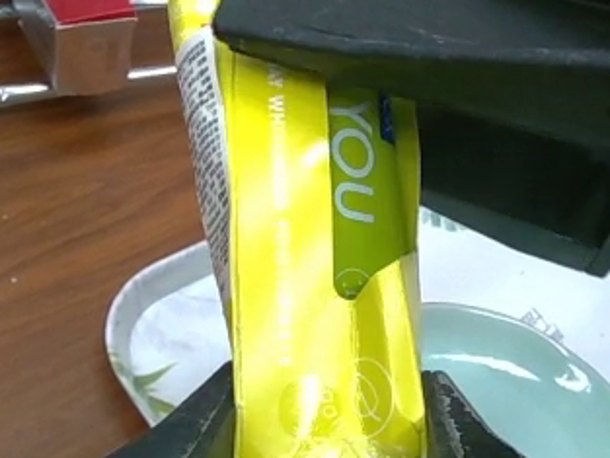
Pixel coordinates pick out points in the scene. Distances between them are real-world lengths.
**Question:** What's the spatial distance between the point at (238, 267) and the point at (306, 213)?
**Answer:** Around 1.5 cm, point to point.

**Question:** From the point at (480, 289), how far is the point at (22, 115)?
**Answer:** Straight line: 27.4 cm.

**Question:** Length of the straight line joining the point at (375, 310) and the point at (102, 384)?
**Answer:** Close to 25.0 cm.

